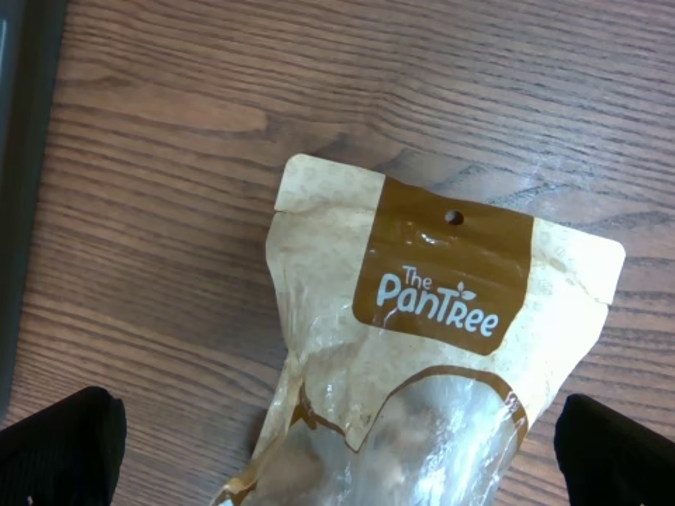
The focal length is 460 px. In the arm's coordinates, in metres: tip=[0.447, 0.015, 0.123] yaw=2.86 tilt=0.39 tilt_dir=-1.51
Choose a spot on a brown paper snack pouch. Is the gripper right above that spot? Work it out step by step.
Brown paper snack pouch: pixel (443, 293)
Where the gripper would land: (362, 319)
Offset right in the picture ≈ 0.032 m
Offset up in the picture ≈ 0.010 m
Picture right, in the arm's axes = (cos(yaw), sin(yaw)) = (cos(2.86), sin(2.86)) = (-0.961, 0.278)
Picture up, in the arm's axes = (-sin(yaw), cos(yaw)) = (-0.278, -0.961)
Move = offset right × picture right + offset up × picture up = 0.032 × (-0.961, 0.278) + 0.010 × (-0.278, -0.961) = (-0.034, -0.001) m
New position = tip + move = (0.447, 0.015) + (-0.034, -0.001) = (0.413, 0.014) m
Distance to move = √((-0.034)² + (-0.001)²) = 0.034 m
Lined up (within 0.02 m)? 0.034 ≥ 0.02, so no
